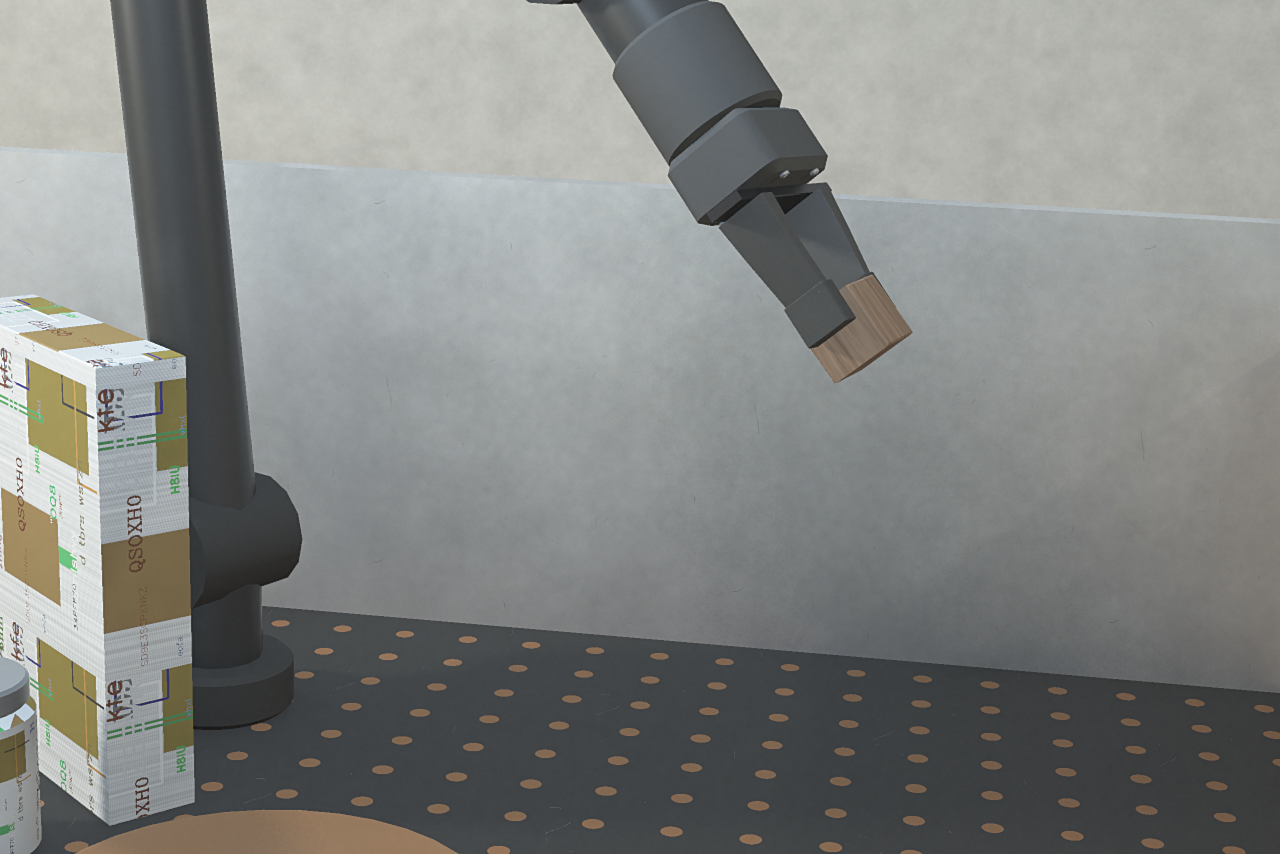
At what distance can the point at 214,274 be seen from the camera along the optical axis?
4.372ft

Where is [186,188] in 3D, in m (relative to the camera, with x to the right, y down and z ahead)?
(-0.278, -0.146, 1.316)

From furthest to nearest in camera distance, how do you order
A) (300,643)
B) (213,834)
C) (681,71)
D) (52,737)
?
(300,643)
(52,737)
(213,834)
(681,71)

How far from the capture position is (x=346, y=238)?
1513 mm

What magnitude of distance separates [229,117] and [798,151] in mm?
2369

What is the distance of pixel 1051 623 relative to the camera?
4.944ft

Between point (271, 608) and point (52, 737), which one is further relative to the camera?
point (271, 608)

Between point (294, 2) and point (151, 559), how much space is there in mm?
2170

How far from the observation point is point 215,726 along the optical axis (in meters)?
1.364

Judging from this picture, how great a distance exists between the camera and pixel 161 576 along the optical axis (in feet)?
3.987

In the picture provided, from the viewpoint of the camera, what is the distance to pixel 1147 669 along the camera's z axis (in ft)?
4.937

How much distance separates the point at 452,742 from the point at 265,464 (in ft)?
1.008

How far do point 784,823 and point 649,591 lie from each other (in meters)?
0.313

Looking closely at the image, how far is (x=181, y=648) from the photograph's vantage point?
1.234m

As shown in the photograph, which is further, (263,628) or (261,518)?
(263,628)

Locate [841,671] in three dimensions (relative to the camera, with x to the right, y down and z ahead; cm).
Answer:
(14.1, 17.1, 150.6)

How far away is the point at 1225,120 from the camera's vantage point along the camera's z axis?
10.812ft
